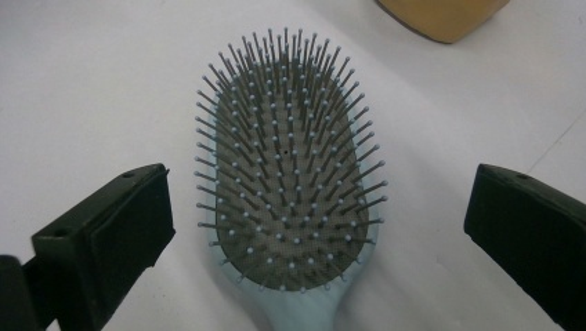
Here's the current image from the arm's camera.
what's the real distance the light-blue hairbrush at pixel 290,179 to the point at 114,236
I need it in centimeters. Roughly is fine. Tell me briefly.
Somewhere around 6 cm.

